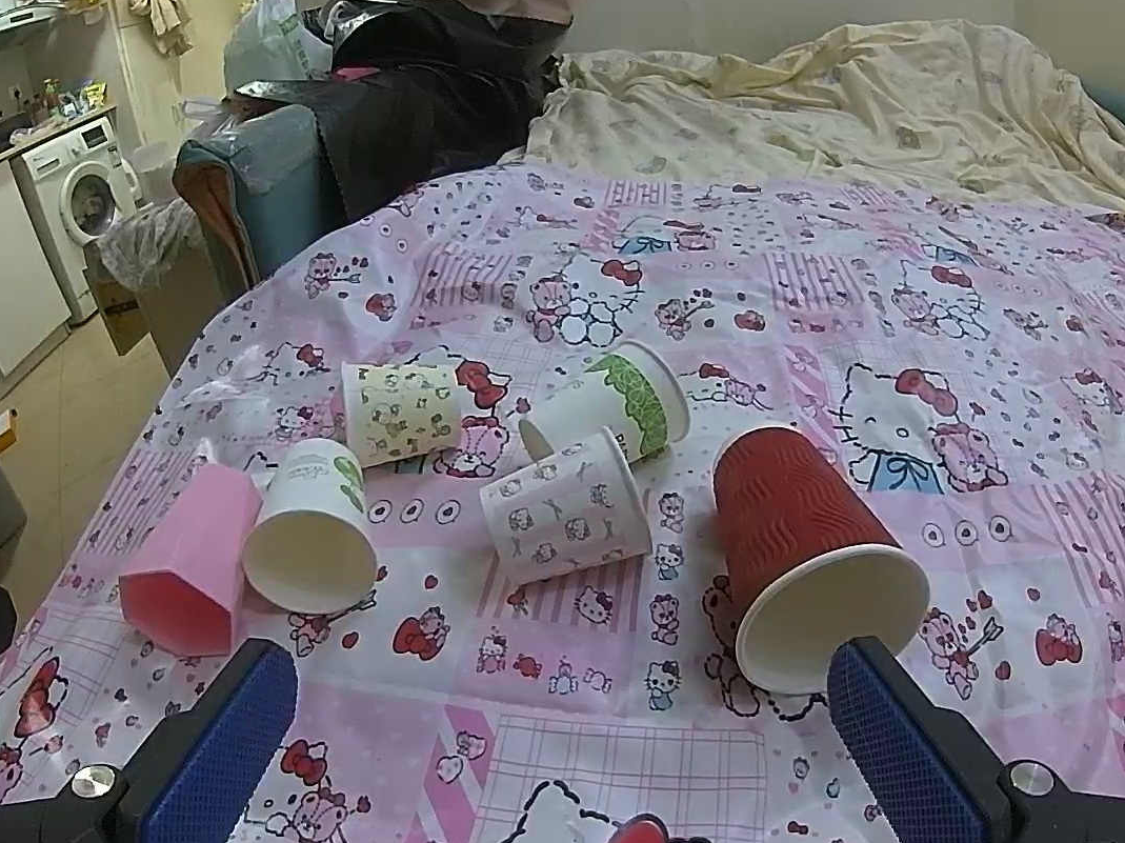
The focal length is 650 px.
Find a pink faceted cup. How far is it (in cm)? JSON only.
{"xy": [194, 553], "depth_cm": 27.6}
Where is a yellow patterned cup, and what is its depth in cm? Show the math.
Location: (404, 413)
Opposite edges: (345, 416), (466, 414)
Size in pixels = sqrt((466 - 345)^2 + (416 - 414)^2) = 121 px
Actual size: about 7.3 cm
Depth = focal length * actual size / size in pixels = 650 * 7.3 / 121 = 39.2 cm
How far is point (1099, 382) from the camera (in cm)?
39.2
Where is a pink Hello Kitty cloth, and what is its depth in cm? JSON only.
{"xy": [587, 769], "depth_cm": 25.3}
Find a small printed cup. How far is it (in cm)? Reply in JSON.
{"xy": [567, 513], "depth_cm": 30.2}
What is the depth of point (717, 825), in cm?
22.4
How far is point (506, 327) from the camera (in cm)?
54.2
